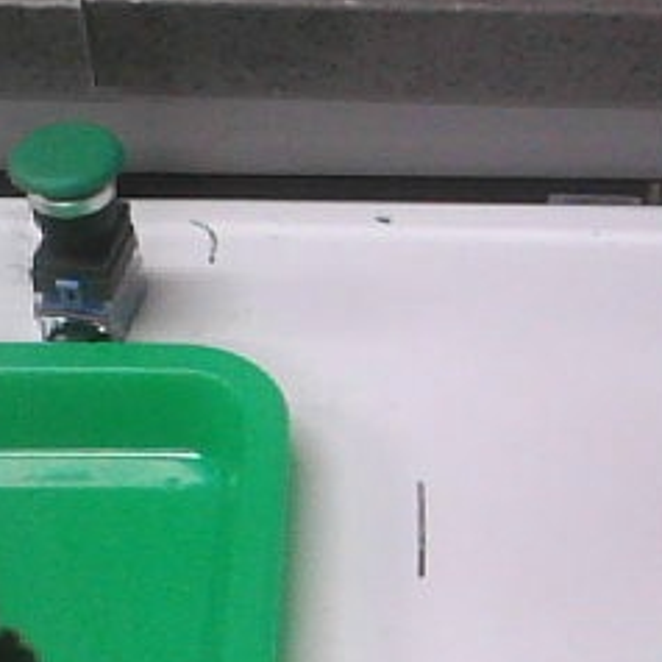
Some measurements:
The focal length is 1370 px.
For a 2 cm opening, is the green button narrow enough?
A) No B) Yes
A) No
